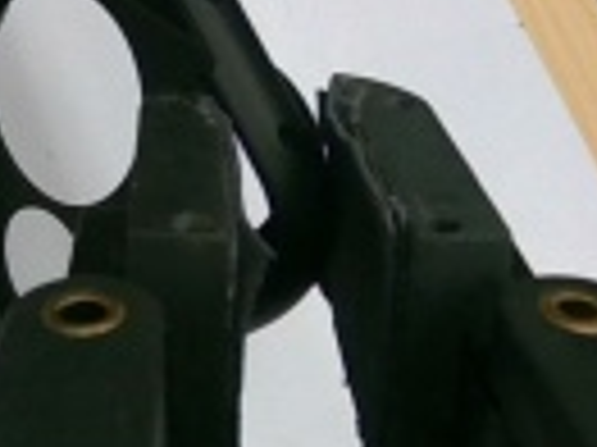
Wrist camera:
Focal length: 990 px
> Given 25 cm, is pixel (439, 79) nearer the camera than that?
No
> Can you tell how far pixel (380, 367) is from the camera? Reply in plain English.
From the look of it, pixel (380, 367) is 8.2 cm from the camera.
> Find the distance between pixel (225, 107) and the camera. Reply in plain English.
From where the picture was taken, pixel (225, 107) is about 9.3 cm away.
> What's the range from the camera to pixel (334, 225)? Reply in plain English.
Relative to the camera, pixel (334, 225) sits at a depth of 9.5 cm.
